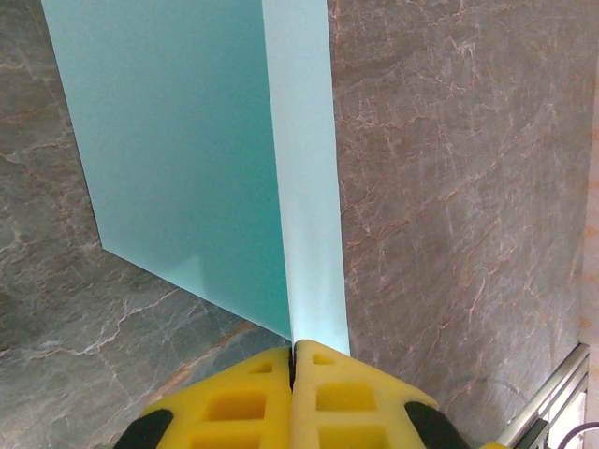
Measured in 3D, the distance from point (82,159) to point (51,98) is 0.018 m.
Point (265,384) lies at roughly 0.071 m from the camera.
Of point (374,272) and point (474,24), the one nearer the lens is point (374,272).
The straight-line distance between point (374,272) and point (551,351) is 0.376 m.
From the lens, point (14,112) is about 0.096 m away.
The estimated depth of point (82,159) from the camera is 0.105 m.
Along the camera's viewing axis, point (551,351) is 0.437 m out.
